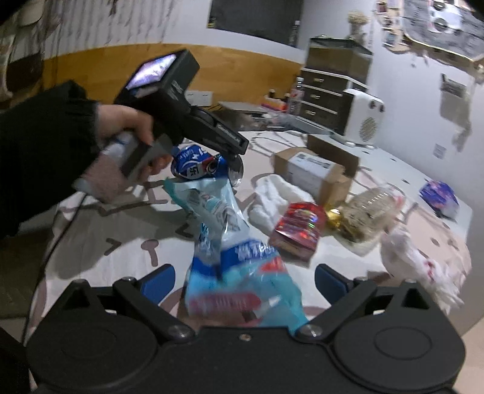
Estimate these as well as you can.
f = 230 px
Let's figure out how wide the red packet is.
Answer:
5.4 cm
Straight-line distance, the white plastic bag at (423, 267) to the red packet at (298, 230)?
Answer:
17.0 cm
